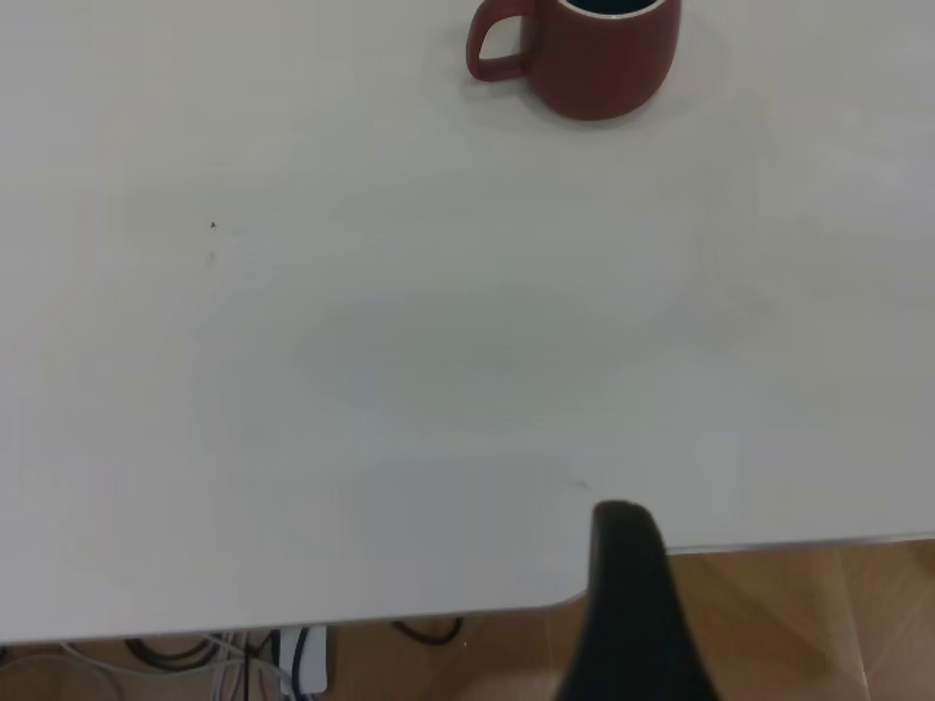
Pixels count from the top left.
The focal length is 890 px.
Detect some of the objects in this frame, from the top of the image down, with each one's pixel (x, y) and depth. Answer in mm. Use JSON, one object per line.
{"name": "dark red mug", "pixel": [585, 59], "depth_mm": 504}
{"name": "black cable", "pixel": [203, 652], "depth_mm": 1297}
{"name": "white power strip", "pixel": [311, 678], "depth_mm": 1253}

